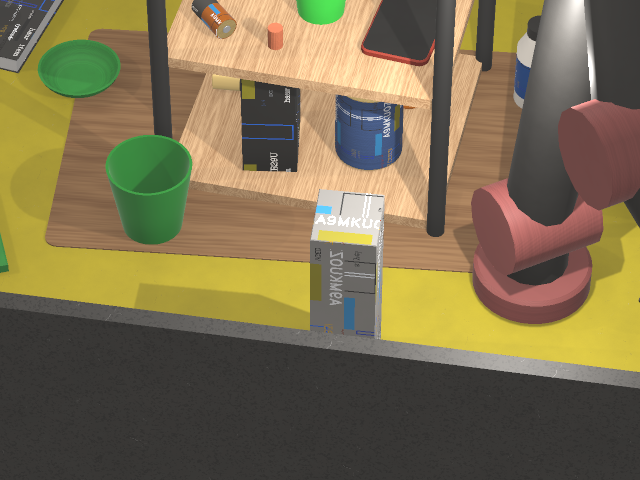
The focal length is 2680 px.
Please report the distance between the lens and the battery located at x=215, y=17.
281cm.
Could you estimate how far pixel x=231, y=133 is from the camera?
297cm.
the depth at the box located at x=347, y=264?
260cm.
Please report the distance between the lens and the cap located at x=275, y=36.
279cm.
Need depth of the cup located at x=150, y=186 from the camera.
290cm.
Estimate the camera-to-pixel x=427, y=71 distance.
278cm.
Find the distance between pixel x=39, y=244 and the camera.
287cm.
